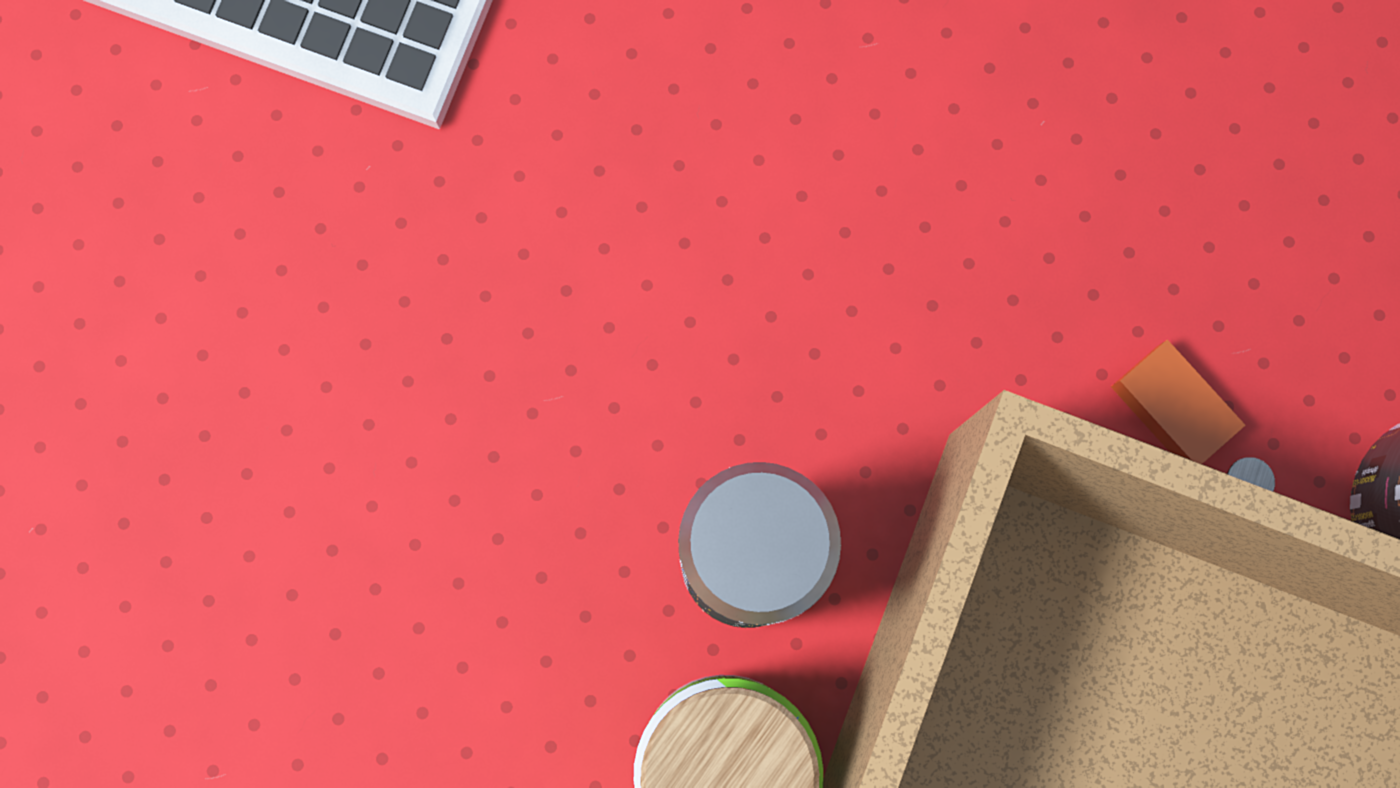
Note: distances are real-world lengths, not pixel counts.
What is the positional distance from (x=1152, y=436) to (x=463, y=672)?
0.296 metres

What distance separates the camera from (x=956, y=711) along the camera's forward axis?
0.652 m

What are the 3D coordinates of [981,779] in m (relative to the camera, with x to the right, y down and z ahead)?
(0.111, 0.152, 0.648)

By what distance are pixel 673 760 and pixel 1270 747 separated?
25.5 centimetres

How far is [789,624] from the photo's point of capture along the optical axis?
0.660 m

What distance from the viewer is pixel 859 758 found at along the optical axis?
0.561m

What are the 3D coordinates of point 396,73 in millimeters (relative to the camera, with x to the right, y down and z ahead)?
(-125, -132, 676)

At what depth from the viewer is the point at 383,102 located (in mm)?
679

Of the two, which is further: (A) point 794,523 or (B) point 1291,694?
(B) point 1291,694

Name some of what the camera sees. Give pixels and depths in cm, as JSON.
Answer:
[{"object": "can", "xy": [758, 545], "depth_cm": 53.1}]

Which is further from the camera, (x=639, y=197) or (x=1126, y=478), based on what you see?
(x=639, y=197)

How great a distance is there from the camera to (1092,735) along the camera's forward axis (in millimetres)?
651

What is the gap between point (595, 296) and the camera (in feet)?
2.230

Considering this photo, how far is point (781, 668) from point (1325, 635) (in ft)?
0.716

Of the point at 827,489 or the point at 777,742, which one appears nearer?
the point at 777,742

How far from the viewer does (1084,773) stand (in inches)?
25.52

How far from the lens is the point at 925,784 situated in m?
0.647

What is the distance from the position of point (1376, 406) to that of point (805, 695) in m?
0.263
